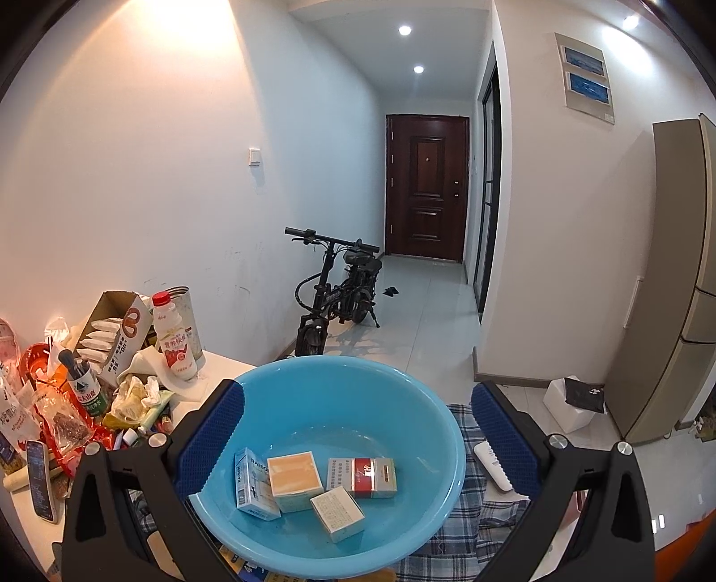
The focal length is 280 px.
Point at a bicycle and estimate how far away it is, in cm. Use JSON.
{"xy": [349, 300], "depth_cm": 184.7}
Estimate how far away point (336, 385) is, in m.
0.384
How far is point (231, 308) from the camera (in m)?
1.238
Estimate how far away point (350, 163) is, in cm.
236.9
